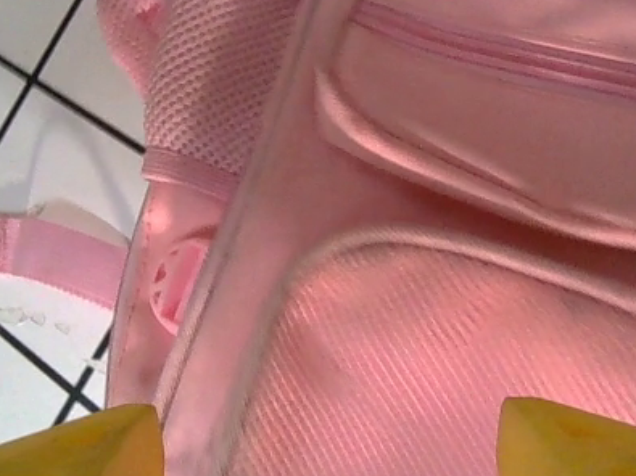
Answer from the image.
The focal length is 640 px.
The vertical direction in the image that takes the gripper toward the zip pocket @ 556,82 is up.
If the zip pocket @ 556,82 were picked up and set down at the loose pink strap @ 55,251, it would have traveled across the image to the left.
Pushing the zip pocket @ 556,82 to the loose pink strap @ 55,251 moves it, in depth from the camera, farther
